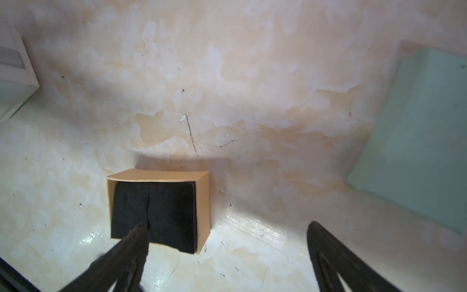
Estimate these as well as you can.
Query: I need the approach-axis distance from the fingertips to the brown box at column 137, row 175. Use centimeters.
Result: 4.3
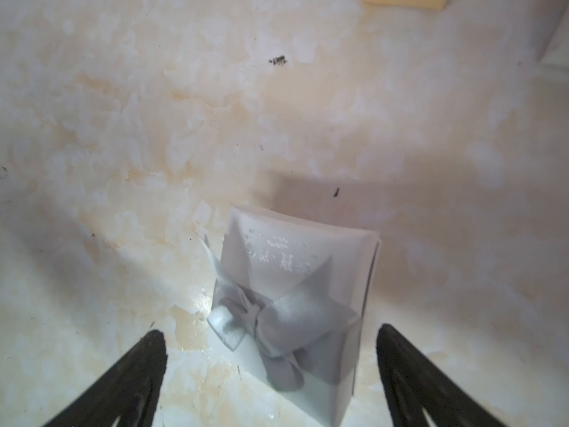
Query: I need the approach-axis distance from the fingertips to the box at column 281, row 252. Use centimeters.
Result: 2.7
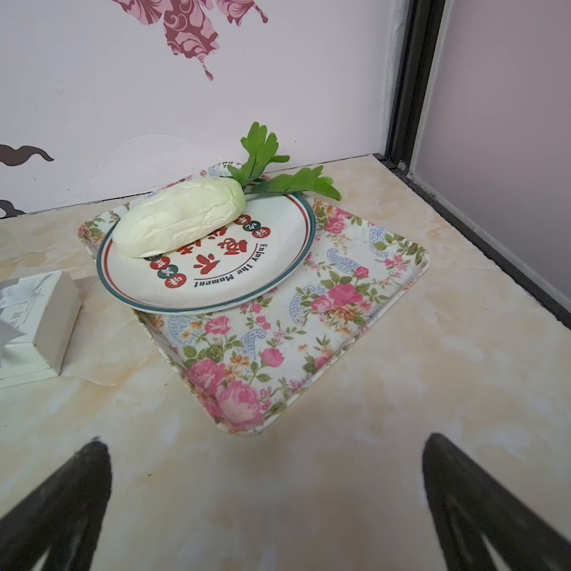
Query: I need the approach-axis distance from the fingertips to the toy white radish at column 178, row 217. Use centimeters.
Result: 22.2
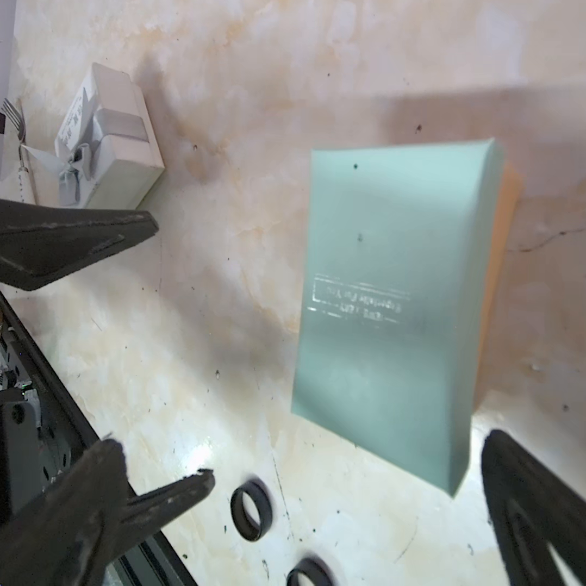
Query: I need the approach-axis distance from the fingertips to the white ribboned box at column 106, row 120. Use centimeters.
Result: 16.3
